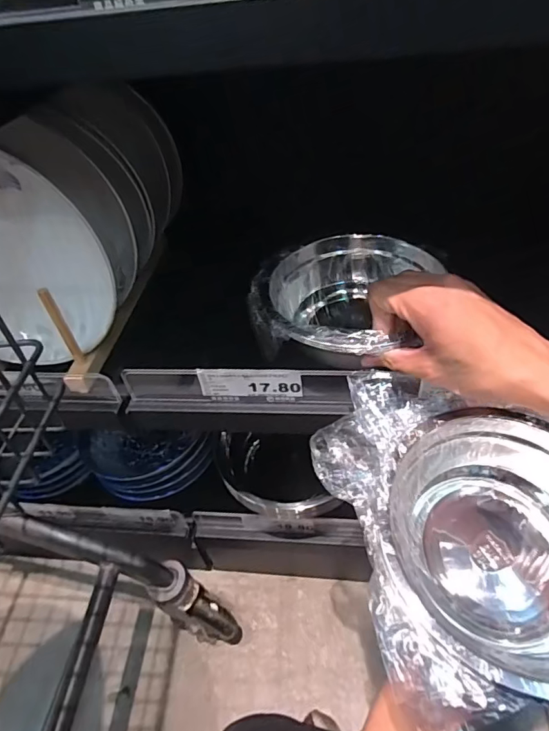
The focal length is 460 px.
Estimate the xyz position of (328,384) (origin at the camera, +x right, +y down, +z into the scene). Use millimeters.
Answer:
(49, 15, 410)

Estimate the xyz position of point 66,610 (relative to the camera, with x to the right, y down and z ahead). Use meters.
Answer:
(-0.299, 0.348, 0.710)

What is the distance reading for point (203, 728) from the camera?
1.975 feet

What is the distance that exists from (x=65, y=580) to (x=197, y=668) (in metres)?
0.250

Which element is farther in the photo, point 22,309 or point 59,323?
point 22,309

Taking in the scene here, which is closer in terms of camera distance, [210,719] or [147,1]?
[147,1]

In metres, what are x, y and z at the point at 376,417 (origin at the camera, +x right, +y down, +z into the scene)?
(0.081, 0.040, 0.365)

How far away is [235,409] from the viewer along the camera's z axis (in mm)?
429

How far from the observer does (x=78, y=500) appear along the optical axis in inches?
24.91

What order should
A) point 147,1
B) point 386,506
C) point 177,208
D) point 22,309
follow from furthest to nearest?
point 177,208, point 22,309, point 386,506, point 147,1

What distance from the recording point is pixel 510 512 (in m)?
0.377

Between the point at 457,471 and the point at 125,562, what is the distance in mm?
393

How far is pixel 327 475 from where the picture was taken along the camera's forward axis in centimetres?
34.2

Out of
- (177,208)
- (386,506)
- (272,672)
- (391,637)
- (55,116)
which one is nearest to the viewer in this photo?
(391,637)

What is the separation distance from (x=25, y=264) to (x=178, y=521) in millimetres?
369

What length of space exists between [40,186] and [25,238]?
0.189 ft

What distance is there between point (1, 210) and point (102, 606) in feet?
1.396

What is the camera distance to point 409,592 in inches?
11.88

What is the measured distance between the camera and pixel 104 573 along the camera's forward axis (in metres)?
0.551

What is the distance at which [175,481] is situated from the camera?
23.57 inches

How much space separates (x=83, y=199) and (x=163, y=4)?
25.5 centimetres

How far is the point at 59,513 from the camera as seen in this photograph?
0.652 meters
